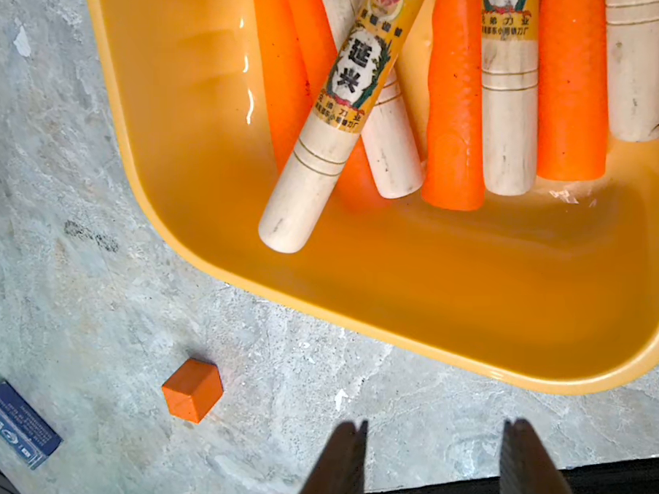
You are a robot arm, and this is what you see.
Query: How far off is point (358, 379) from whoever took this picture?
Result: 36.5 centimeters
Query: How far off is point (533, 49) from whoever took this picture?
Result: 17.5 centimeters
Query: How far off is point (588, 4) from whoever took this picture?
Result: 16.3 centimeters
